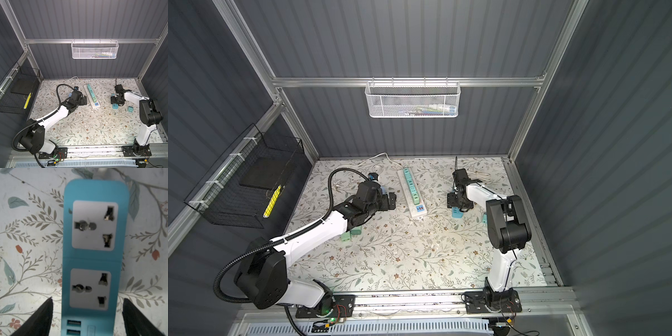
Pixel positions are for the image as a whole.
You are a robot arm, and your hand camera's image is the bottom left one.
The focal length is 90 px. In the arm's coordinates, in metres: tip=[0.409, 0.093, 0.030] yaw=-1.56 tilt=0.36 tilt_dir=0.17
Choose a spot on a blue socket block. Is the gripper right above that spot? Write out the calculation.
Blue socket block: pixel (95, 259)
Going straight down, the gripper lands at: (87, 303)
Gap right in the picture ≈ 0.007 m
Gap up in the picture ≈ 0.045 m
Picture right, in the arm's axes = (cos(yaw), sin(yaw)) = (cos(-1.56), sin(-1.56)) = (0.011, -1.000)
Picture up, in the arm's axes = (-sin(yaw), cos(yaw)) = (1.000, 0.011)
Move = gap right × picture right + gap up × picture up = 0.007 × (0.011, -1.000) + 0.045 × (1.000, 0.011) = (0.045, -0.007) m
New position = tip + move = (0.409, 0.093) + (0.045, -0.007) = (0.454, 0.086) m
Length of the move = √(0.045² + (-0.007)²) = 0.046 m
Lined up (within 0.02 m)? 0.046 ≥ 0.02, so no
